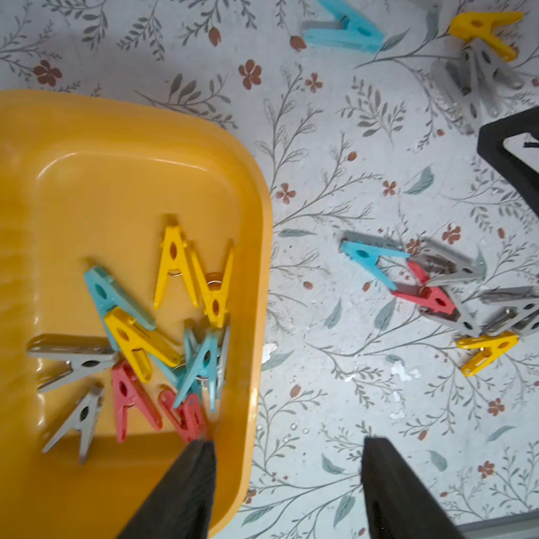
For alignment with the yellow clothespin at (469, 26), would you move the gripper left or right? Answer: From what I can see, right.
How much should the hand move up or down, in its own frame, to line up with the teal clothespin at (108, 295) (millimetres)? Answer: The gripper should go 26mm down.
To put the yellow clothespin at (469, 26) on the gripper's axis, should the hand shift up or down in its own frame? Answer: It's up.
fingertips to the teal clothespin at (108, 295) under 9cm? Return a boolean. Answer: false
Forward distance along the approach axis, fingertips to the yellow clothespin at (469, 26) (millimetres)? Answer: It's 236mm.
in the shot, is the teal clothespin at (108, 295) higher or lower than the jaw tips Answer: The teal clothespin at (108, 295) is higher in the shot.
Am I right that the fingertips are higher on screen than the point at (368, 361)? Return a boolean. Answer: False.
